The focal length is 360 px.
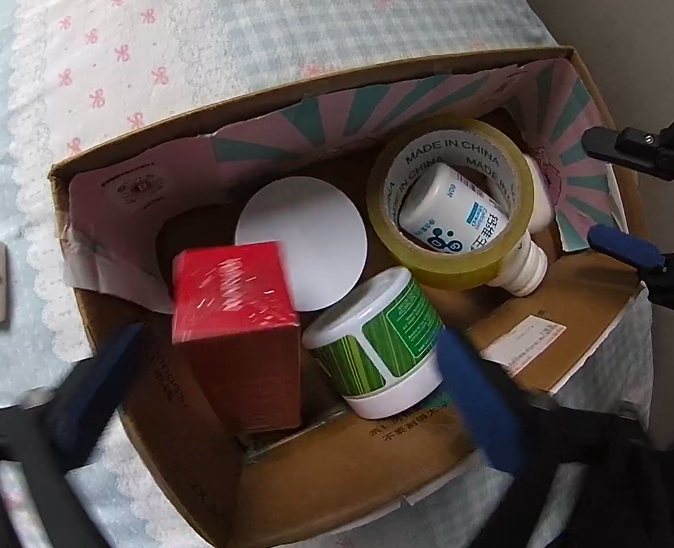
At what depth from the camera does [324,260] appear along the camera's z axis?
174mm

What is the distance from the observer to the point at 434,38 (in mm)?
253

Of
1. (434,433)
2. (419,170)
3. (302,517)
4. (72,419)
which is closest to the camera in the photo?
(72,419)

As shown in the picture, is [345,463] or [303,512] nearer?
[303,512]

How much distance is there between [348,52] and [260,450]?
27.8 cm

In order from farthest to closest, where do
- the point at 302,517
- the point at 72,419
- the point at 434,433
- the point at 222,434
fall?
1. the point at 222,434
2. the point at 434,433
3. the point at 302,517
4. the point at 72,419

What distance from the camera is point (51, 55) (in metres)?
0.166

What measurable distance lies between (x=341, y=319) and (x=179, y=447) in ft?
0.297

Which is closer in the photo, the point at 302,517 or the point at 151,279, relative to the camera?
the point at 302,517

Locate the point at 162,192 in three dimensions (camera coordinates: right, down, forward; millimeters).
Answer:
(-84, -38, 155)

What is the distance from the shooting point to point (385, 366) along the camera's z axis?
0.510 feet

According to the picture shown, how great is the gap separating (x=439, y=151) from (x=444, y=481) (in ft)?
0.584

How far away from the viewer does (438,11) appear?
0.843ft

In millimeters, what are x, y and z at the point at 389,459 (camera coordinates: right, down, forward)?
(26, 85, 147)

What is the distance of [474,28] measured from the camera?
267mm

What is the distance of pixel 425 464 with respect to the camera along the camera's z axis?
13.5cm

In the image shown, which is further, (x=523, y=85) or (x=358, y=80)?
(x=523, y=85)

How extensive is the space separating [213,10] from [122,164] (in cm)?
17.9

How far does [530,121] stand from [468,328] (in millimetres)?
173

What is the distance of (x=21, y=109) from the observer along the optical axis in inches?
6.33

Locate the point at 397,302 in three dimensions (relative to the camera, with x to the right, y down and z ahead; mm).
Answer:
(27, 13, 157)

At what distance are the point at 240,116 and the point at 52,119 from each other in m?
0.170

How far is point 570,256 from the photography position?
25.2 centimetres
